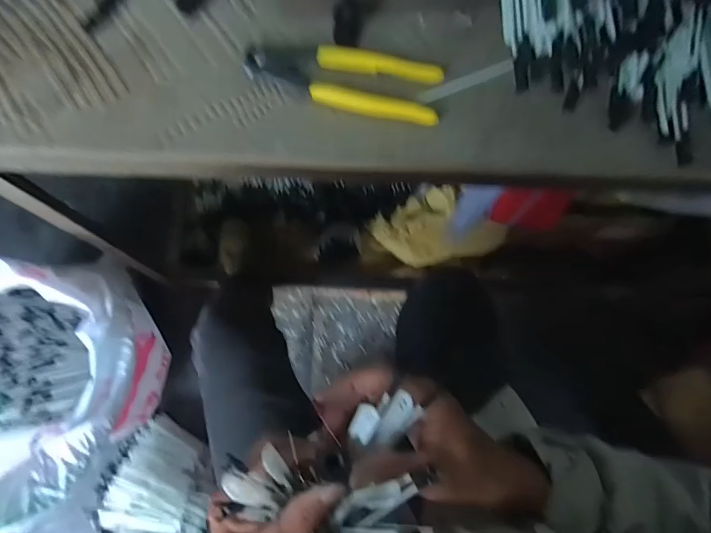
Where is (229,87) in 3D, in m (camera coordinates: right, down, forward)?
(-0.107, -0.151, 0.346)

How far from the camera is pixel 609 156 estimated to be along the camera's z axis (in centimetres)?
37.5

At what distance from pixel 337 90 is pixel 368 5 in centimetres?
8.4

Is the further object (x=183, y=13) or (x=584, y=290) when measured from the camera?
(x=584, y=290)

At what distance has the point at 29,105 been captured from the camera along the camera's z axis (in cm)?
32.2

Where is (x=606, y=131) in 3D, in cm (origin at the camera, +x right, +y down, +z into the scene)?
(21.1, -11.5, 37.5)

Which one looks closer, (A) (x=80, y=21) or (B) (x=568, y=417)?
(A) (x=80, y=21)

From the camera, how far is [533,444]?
305 millimetres

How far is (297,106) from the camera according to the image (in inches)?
13.62

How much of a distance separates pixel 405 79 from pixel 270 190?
1.748ft

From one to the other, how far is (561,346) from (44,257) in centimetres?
141.0

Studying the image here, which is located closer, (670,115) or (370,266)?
(670,115)

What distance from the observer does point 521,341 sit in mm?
1179

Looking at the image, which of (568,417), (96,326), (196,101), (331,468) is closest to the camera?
(331,468)

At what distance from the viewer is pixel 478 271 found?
1189 millimetres

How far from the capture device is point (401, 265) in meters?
1.088

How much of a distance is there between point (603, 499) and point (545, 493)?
42 mm

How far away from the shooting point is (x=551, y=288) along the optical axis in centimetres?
116.3

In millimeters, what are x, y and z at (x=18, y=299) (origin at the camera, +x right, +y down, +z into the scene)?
(-739, 72, 857)

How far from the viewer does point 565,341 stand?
1.144 metres

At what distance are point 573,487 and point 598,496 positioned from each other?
1.7 centimetres

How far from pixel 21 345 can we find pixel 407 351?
2.809ft

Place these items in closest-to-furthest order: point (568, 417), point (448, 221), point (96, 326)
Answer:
point (96, 326), point (448, 221), point (568, 417)
